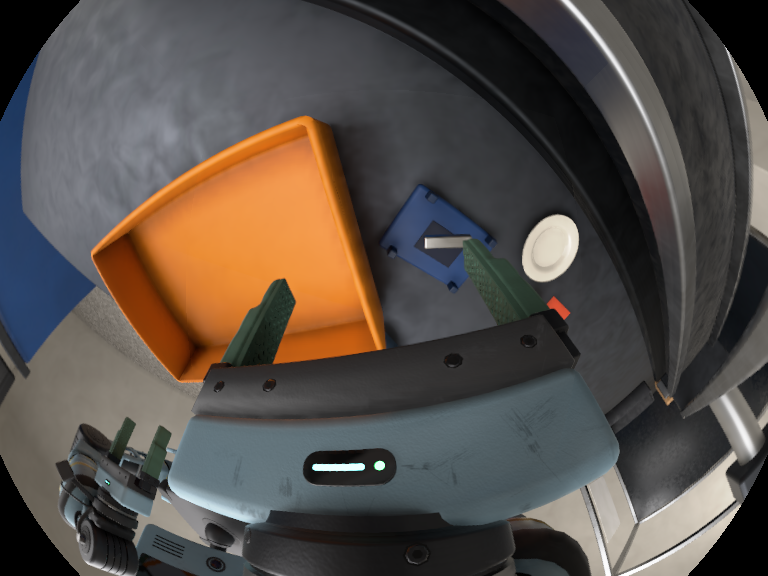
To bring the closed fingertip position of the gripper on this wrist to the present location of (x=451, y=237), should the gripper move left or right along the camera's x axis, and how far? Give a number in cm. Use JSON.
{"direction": "right", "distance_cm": 7.3}

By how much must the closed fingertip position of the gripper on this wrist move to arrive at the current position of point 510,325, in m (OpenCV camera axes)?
(0.041, 0.020, -0.089)

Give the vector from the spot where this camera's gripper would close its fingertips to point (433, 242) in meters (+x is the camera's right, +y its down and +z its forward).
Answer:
(0.055, -0.035, 0.089)

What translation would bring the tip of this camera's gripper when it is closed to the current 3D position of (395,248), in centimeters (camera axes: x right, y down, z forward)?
(2.0, -3.7, 14.0)

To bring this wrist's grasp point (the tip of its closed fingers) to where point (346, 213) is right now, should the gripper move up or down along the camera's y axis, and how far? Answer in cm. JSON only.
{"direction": "up", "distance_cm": 5.8}

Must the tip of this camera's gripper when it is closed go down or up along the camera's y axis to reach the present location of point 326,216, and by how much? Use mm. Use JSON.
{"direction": "up", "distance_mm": 73}

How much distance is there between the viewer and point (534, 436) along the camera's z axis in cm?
3.6

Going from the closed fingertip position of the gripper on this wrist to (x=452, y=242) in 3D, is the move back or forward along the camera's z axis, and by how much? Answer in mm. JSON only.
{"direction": "forward", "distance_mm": 90}

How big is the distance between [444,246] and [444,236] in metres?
0.010

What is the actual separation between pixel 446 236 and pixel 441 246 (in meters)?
0.011

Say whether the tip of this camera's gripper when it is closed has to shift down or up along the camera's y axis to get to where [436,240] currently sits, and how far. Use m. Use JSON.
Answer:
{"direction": "up", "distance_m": 0.037}

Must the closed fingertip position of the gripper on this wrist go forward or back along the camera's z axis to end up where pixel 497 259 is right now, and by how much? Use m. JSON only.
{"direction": "back", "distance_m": 0.037}

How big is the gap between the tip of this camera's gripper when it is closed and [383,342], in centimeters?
15.7

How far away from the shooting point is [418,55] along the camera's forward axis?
0.607ft

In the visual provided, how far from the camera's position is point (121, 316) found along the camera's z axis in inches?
56.44

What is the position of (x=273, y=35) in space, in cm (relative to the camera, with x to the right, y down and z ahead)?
(-12.1, -27.6, 15.6)

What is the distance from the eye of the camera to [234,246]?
288 millimetres

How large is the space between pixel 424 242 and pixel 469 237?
4.7 cm

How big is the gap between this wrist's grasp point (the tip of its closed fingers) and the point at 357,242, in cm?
11.0

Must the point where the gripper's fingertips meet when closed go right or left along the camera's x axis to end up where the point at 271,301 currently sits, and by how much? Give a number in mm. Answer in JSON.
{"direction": "left", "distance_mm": 56}
